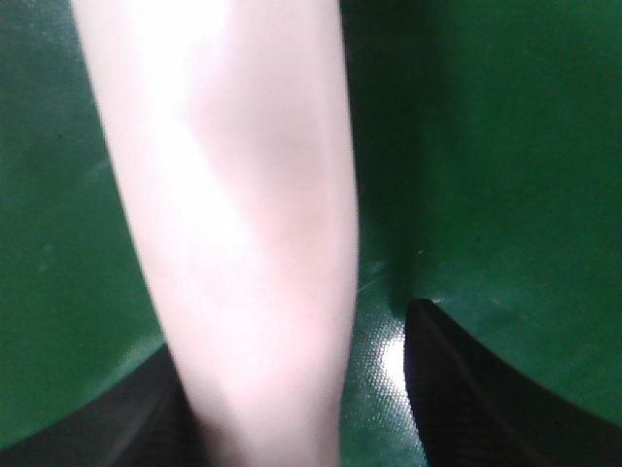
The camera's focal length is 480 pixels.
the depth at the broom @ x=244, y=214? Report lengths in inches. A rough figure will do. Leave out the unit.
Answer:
3
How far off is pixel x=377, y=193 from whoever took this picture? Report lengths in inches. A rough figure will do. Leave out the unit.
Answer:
5
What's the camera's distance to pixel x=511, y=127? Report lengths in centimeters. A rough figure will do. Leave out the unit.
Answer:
13
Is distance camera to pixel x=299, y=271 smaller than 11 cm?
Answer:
yes
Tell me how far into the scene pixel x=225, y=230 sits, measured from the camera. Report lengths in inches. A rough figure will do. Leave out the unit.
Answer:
3
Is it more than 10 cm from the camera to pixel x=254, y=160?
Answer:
no
